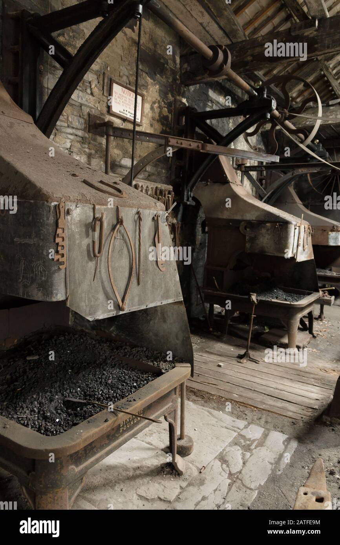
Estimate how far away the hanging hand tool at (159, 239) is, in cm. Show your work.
Edges: (156, 213), (161, 271)
Physical size parallel to the image plane ≈ 36.6 cm
Size in the image = √((161 − 156)² + (271 − 213)²) = 58 px
Focal length ≈ 360 px
Distance = focal length × physical size / size in the image = 360 × 36.6 / 58 = 227.2 cm
